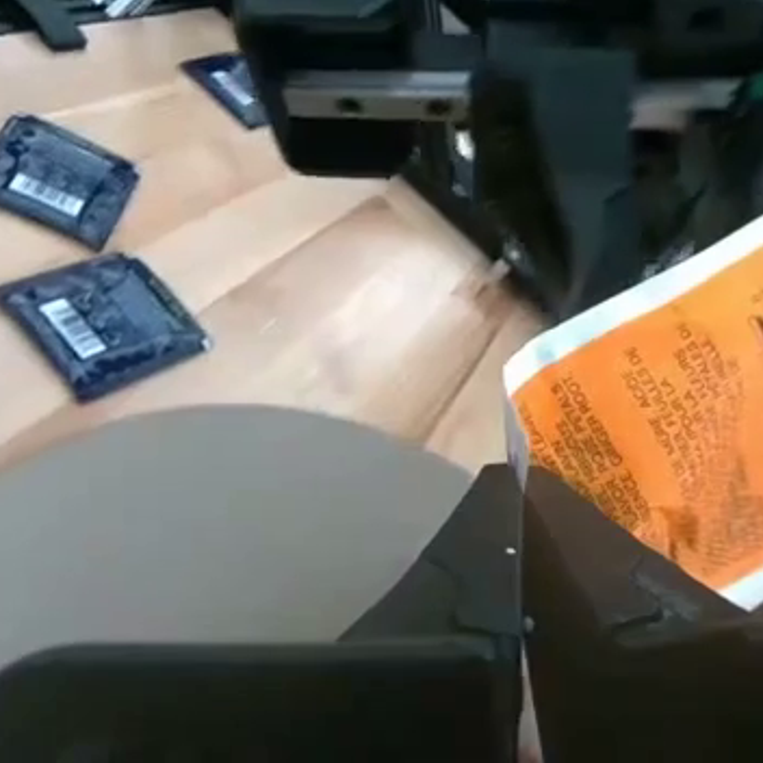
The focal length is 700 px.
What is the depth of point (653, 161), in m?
0.174
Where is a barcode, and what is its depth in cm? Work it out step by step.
Position in the image: (72, 328)
Opposite edges: (51, 302), (94, 354)
Size in the image = √((94 − 51)² + (354 − 302)²) = 67 px
True size ≈ 3.0 cm
Distance = focal length × true size ÷ size in the image = 700 × 3.0 ÷ 67 = 31.3 cm
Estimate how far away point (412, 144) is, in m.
0.185
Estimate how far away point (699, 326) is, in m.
0.120
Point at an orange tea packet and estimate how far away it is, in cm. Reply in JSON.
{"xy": [688, 408], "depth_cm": 12.2}
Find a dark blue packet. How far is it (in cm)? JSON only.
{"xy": [44, 174], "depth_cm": 35.1}
